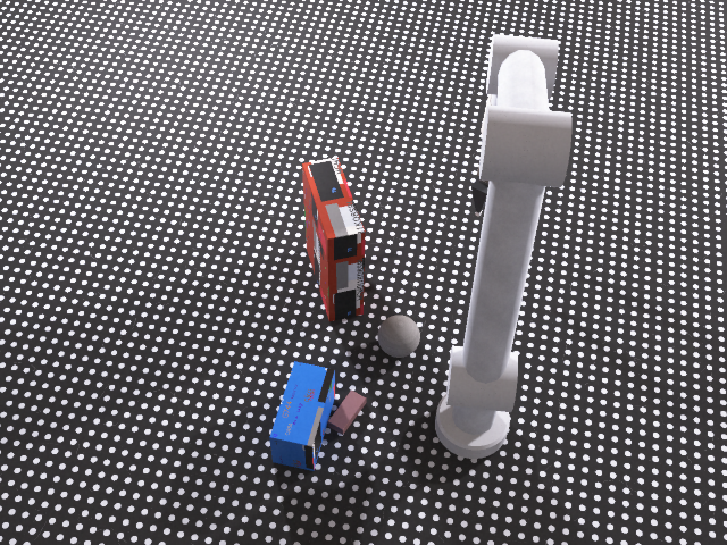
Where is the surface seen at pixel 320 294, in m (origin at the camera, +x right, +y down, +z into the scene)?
(-0.071, 0.037, 1.541)

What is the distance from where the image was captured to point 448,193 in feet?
5.542

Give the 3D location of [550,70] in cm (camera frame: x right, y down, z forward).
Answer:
(25.7, -27.7, 127.0)

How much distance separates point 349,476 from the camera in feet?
4.400

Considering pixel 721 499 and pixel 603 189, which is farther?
pixel 603 189

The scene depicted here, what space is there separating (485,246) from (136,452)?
618mm

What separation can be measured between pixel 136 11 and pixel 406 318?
3.344 ft

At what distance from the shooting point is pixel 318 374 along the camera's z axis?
4.454 feet

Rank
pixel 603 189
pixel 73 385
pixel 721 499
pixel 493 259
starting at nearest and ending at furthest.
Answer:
pixel 493 259, pixel 721 499, pixel 73 385, pixel 603 189

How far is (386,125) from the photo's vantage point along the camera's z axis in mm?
1798

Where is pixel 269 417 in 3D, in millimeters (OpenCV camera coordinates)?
(-142, 219, 1399)

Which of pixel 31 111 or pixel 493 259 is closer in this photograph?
pixel 493 259

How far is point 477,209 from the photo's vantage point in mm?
1509

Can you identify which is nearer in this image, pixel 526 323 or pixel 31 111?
pixel 526 323

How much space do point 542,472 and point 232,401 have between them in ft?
1.561

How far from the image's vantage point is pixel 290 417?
1313mm

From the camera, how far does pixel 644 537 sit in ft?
4.235

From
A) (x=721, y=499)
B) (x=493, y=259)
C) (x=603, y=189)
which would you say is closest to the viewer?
(x=493, y=259)

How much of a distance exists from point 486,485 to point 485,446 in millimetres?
56

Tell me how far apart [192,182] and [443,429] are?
67.9 centimetres

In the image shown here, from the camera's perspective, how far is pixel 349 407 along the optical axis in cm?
139.4

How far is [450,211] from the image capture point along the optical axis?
166.2 cm

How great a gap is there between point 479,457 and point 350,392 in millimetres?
217
